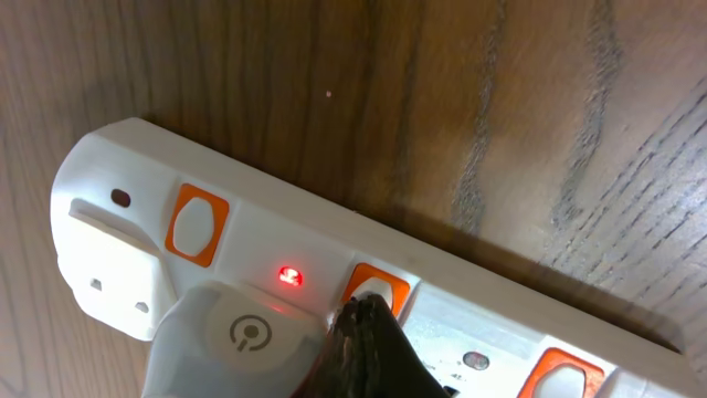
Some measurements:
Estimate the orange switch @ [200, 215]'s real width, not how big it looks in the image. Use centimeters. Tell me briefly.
The real width of the orange switch @ [200, 215] is roughly 1.6 centimeters.
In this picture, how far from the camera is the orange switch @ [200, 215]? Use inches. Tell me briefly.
Seen from the camera, the orange switch @ [200, 215] lies at a depth of 4.0 inches.
